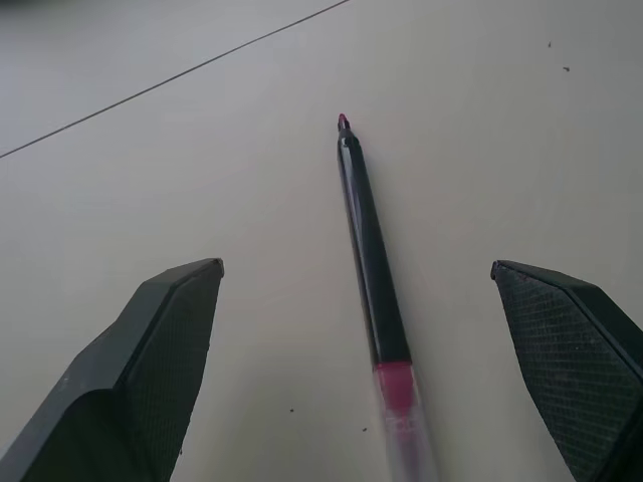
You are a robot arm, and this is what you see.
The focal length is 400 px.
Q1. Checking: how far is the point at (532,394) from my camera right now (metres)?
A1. Depth: 0.083 m.

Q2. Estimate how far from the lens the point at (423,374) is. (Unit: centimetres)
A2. Around 10.5 cm.

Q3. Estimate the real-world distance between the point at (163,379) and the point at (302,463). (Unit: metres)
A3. That's roughly 0.045 m.

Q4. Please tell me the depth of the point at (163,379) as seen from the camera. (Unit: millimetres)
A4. It's roughly 66 mm from the lens.

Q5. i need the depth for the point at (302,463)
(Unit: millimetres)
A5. About 92 mm from the camera.

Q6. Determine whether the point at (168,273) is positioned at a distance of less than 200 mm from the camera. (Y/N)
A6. Y.

